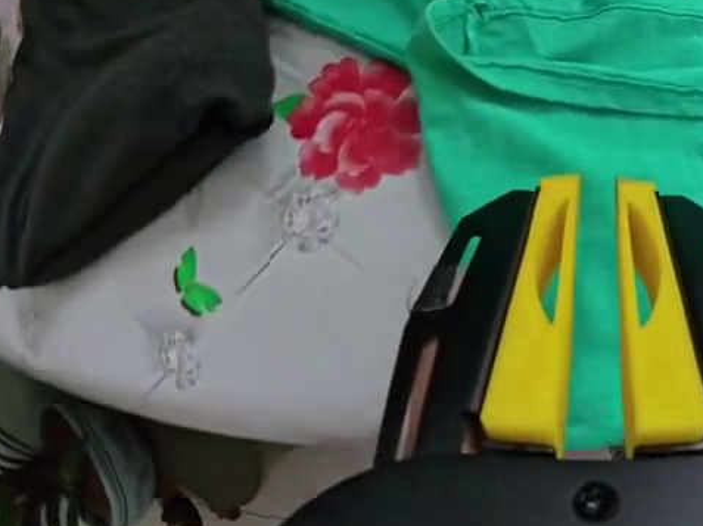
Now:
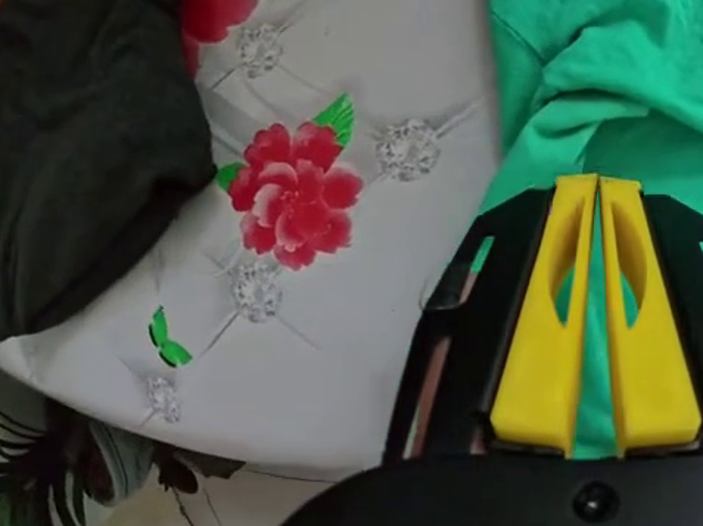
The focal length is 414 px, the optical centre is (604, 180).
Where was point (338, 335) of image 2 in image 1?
[398, 259]
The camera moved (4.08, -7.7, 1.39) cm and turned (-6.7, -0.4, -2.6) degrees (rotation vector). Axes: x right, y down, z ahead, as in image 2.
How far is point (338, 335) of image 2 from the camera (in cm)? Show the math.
In image 1: (398, 259)
Lens distortion: too large to triangulate
Depth ≈ 20.5 cm
